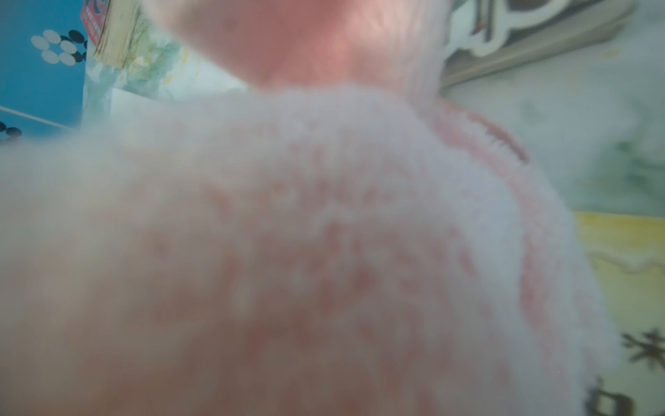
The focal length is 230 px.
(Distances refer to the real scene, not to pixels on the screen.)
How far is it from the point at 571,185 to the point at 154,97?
314 millimetres

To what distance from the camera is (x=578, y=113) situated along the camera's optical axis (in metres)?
0.079

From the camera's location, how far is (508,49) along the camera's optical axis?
0.291ft

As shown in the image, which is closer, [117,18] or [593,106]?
[593,106]

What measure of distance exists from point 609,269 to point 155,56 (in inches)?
13.76

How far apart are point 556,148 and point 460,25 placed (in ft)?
0.194

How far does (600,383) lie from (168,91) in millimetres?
321

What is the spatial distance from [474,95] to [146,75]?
0.304 metres

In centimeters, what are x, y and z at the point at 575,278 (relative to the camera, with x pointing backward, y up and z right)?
(-7.6, -2.2, 7.6)

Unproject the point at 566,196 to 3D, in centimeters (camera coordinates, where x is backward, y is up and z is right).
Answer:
(-8.1, 0.3, 7.8)

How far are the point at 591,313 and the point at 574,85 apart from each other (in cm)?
7.2

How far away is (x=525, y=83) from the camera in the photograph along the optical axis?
86 millimetres

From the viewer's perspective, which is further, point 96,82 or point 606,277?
point 96,82

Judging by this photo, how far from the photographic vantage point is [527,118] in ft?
0.281

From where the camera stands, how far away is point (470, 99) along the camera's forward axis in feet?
0.309

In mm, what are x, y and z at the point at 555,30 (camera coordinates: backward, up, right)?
(-82, 58, 76)

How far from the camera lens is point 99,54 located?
30.8 centimetres

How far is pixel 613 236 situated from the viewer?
0.248 ft

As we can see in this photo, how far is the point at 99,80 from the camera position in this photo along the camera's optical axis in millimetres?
309

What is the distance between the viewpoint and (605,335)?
78 mm
